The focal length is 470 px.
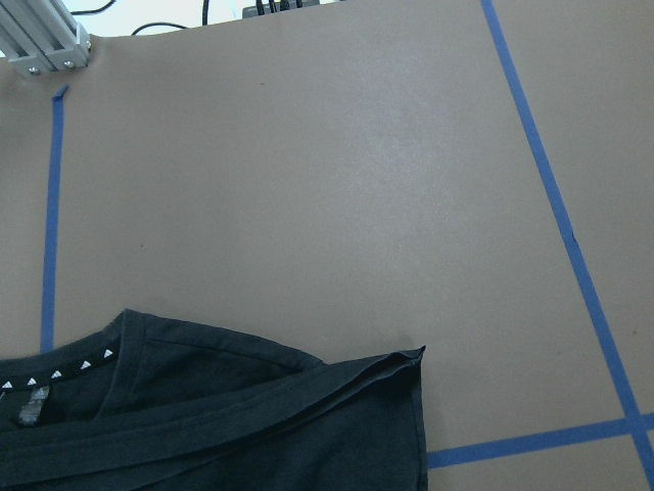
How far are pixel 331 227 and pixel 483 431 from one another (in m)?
0.179

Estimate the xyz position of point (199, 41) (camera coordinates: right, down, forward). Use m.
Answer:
(-0.120, -0.190, 0.443)

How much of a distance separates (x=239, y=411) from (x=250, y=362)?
0.034 metres

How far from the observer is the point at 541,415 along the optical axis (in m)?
0.313

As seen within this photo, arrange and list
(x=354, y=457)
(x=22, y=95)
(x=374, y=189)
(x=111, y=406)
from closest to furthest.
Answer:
(x=354, y=457) → (x=111, y=406) → (x=374, y=189) → (x=22, y=95)

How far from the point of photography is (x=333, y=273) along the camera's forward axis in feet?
1.170

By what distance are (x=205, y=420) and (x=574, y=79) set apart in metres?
0.402

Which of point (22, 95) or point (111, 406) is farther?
point (22, 95)

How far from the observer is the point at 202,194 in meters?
0.386

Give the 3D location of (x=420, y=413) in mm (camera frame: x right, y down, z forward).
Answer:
(62, 114, 317)

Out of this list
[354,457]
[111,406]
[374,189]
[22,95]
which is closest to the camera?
[354,457]

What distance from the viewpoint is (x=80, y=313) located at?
0.357m

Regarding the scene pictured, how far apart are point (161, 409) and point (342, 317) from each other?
5.56 inches

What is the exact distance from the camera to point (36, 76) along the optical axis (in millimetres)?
437

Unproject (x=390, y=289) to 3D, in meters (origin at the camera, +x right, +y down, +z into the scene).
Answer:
(0.046, 0.034, 0.350)

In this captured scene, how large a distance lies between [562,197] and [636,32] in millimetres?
184

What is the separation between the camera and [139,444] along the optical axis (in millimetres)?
321

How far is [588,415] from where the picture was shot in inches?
12.24

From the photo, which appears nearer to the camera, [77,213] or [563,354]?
[563,354]

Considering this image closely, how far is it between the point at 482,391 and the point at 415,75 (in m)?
0.267

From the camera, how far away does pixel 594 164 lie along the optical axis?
0.375m

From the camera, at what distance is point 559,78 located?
0.405 m
